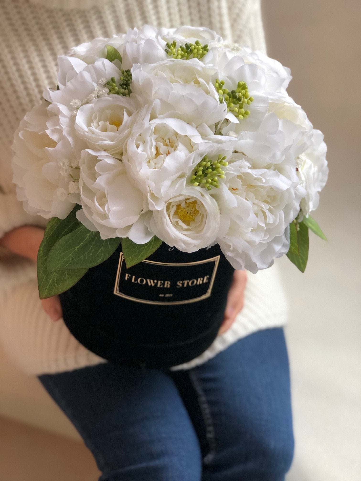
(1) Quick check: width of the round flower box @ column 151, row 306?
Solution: 19 centimetres or so.
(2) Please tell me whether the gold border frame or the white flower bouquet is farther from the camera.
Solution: I'd go with the gold border frame.
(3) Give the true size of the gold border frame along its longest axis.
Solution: Estimated 11 centimetres.
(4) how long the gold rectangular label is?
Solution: I'd guess 10 centimetres.
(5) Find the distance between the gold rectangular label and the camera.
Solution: 62 centimetres or so.
